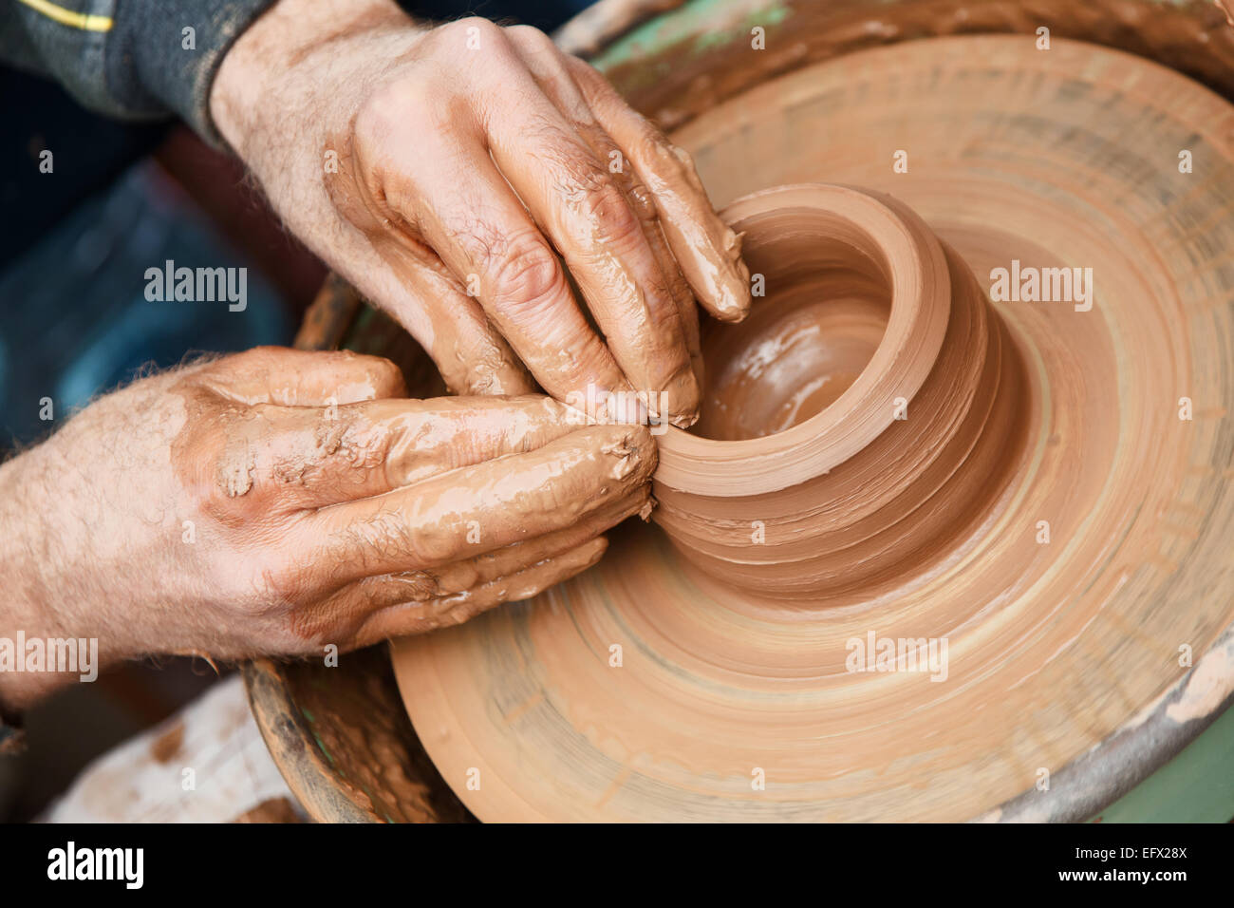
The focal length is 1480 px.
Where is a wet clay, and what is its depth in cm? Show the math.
Position in the image: (844, 404)
Edge pixels: (781, 593), (907, 212)
Apparent size = sqrt((907 - 781)^2 + (593 - 212)^2) = 401 px
Actual size: about 9.0 cm
Depth = focal length * actual size / apparent size = 1480 * 9.0 / 401 = 33.2 cm
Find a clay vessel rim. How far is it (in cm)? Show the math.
Position in the image: (875, 378)
Edge pixels: (744, 494), (914, 213)
Apparent size = sqrt((914 - 744)^2 + (494 - 213)^2) = 328 px
Actual size: about 7.1 cm
Depth = focal length * actual size / apparent size = 1480 * 7.1 / 328 = 32.0 cm
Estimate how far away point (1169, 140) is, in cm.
36.1
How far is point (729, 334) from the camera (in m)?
0.378
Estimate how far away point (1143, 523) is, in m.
0.319
